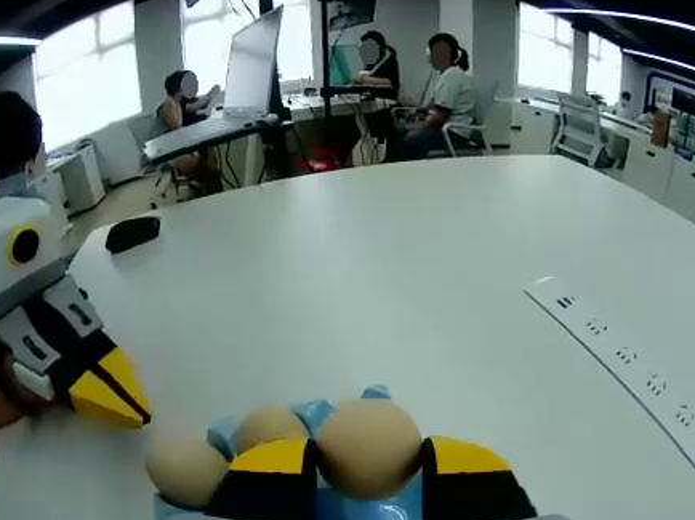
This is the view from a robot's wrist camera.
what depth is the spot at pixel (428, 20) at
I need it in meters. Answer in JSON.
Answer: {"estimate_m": 3.701}
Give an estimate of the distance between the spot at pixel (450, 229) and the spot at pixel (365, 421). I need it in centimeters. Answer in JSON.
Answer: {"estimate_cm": 35.3}
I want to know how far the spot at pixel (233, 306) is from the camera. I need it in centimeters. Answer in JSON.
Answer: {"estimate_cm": 31.2}
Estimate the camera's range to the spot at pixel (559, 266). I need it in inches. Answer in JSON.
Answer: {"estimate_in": 13.1}
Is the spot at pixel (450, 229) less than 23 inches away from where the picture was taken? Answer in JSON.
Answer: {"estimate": true}
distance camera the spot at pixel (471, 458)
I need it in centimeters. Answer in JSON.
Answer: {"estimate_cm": 8.3}
